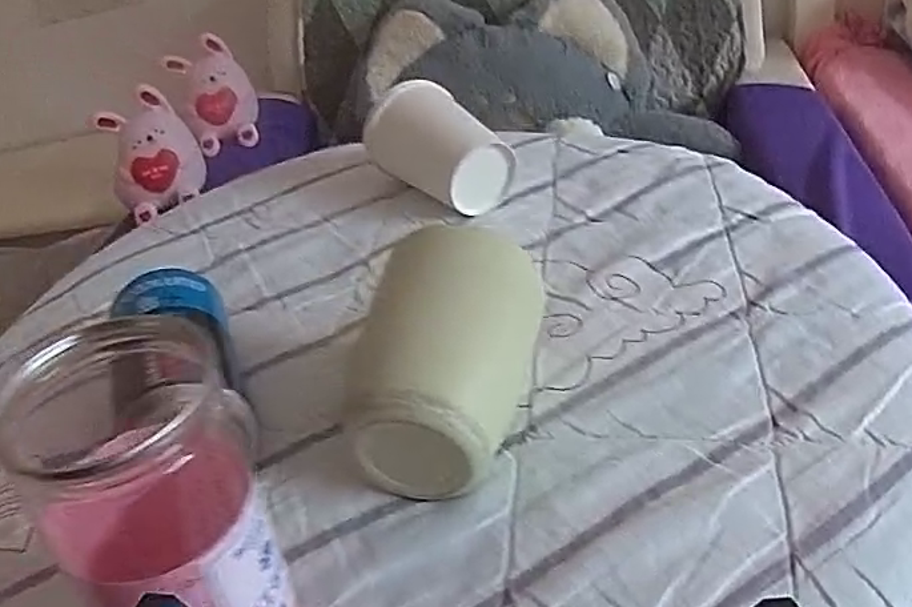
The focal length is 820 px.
**Question:** Looking from the grey plush in the image, is the beige cup seen at (438,376) up or down?
A: down
B: up
**Answer:** A: down

**Question:** Is the white paper cup seen at (416,135) narrow enough to fit in a gripper that opens to 11 cm?
A: No
B: Yes
**Answer:** B: Yes

**Question:** The white paper cup seen at (416,135) is staying where it is; to get the grey plush there, must it go farther from the camera or closer to it?
A: closer
B: farther
**Answer:** A: closer

**Question:** To get to the beige cup seen at (438,376), does the white paper cup seen at (416,135) need to travel up or down in the frame?
A: down
B: up
**Answer:** A: down

**Question:** Is the beige cup seen at (438,376) over 20 cm across?
A: Yes
B: No
**Answer:** B: No

